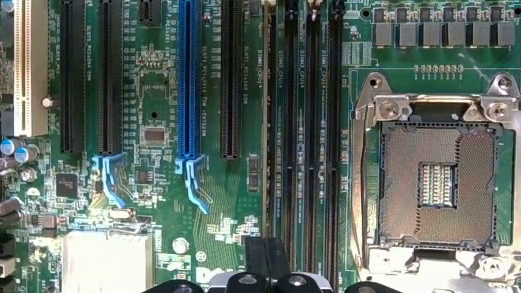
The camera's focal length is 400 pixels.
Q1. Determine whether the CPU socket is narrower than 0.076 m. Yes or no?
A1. Yes.

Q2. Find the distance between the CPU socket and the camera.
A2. The z-distance from the camera to the CPU socket is 0.181 m.

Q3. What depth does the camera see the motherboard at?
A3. The motherboard is at a depth of 0.199 m.

